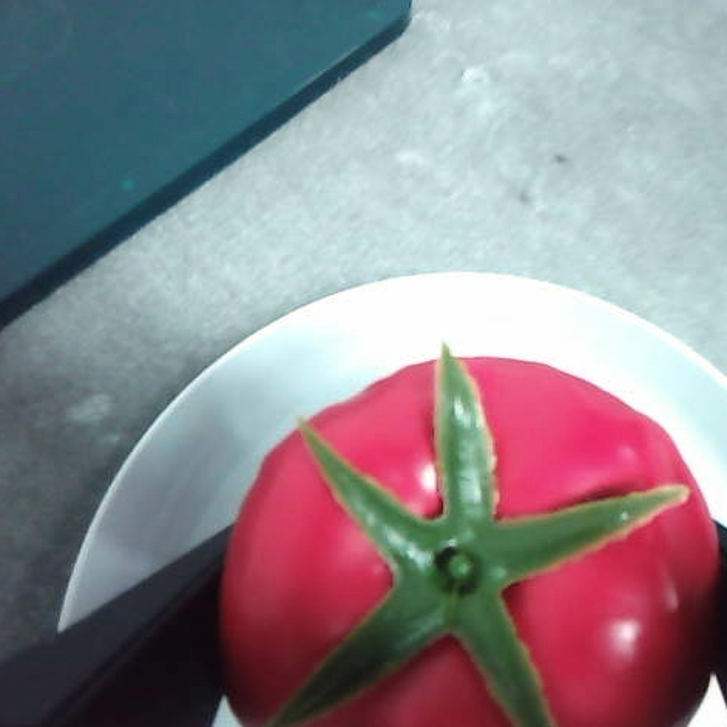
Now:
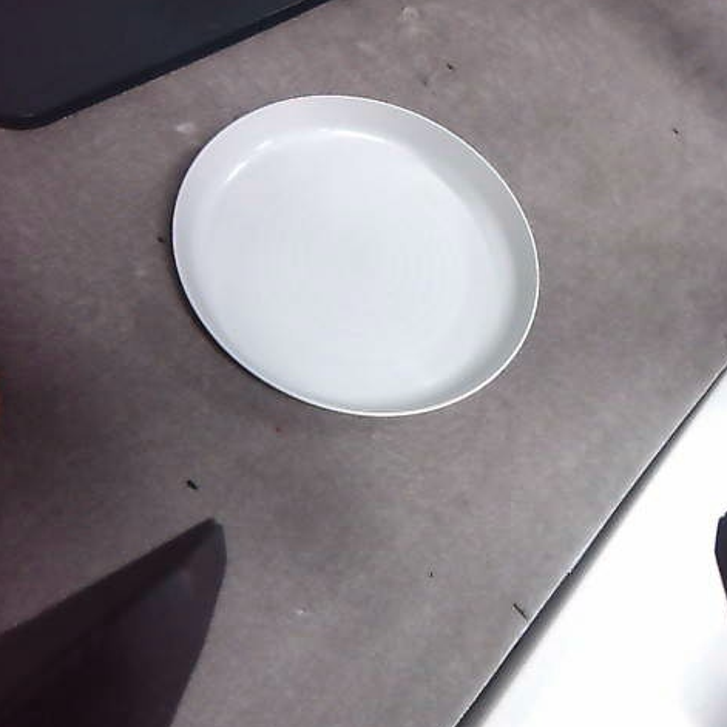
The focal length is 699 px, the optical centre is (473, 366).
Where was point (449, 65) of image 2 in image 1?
[559, 157]
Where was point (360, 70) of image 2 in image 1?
[409, 203]
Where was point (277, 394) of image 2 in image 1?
out of view
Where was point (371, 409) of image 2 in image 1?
out of view
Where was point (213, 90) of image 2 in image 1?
[142, 311]
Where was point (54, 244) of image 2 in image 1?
out of view
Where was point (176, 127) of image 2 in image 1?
[71, 414]
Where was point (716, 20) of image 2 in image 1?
out of view
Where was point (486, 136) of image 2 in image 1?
[652, 276]
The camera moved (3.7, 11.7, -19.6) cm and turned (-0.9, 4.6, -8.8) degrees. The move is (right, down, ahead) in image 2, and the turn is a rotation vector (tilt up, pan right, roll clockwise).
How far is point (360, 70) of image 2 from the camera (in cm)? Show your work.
Match in image 1: (409, 203)
Lens distortion: small
Corrected for the turn = (409, 203) rotated by (0.9, -4.6, 8.8) degrees = (379, 178)
Shift in y = 178 - 70 = 108 px
Pixels from centre = 178 - 366 = -188 px
Depth = (focal length · move down - pixels from centre · move ahead) / shift = (699 · 11.7 - (-188) · (-19.6)) / 108 = (8178.3 - 3684.8) / 108 = 4493.5 / 108 = 41.6 cm
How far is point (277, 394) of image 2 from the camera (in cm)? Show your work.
Match in image 1: out of view, so can't triangulate
Depth by eye ≈ 33.2 cm
